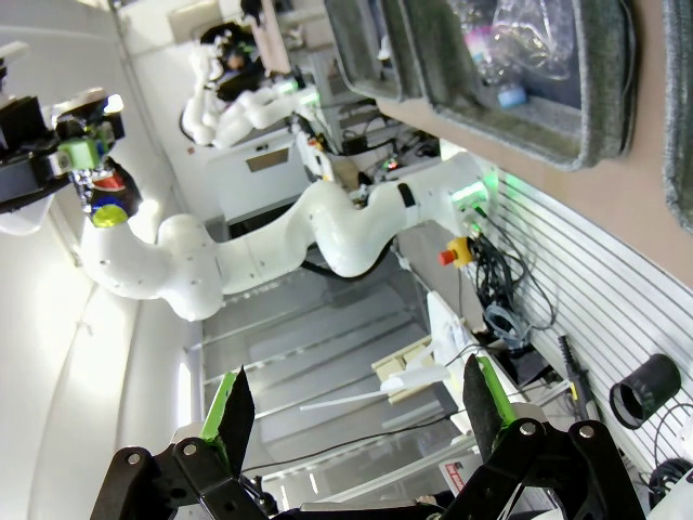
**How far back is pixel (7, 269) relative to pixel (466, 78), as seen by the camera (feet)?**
3.4

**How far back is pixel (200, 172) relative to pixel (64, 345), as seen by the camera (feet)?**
12.1

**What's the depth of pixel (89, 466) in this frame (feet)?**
5.2

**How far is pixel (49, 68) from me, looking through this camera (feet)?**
7.9

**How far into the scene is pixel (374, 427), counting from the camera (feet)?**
11.2

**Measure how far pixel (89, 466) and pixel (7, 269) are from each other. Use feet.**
3.7

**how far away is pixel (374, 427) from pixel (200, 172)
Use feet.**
14.2

